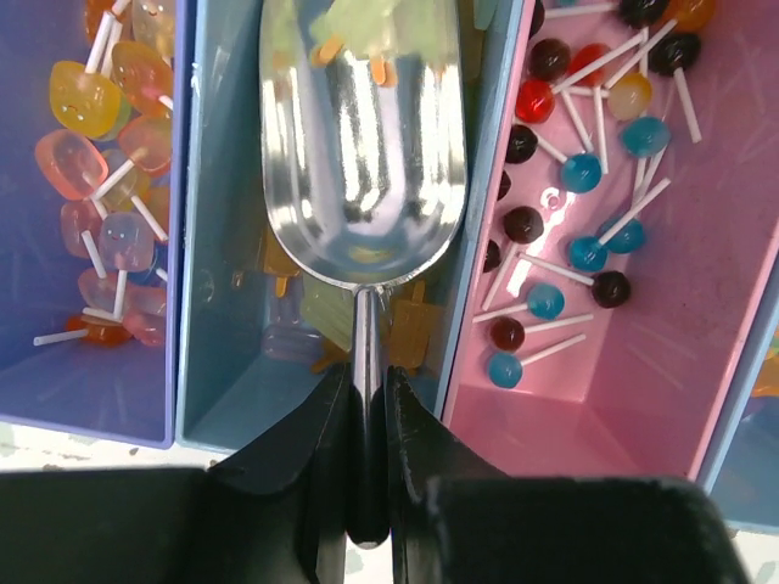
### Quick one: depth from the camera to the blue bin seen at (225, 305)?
It's 14.6 cm away.

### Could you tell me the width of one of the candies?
That'd be about 1.4 cm.

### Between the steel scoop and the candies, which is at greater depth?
The candies, by depth.

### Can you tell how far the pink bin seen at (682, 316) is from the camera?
Maybe 14.8 cm.

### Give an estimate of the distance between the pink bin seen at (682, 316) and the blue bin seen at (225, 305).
Around 14.3 cm, point to point.

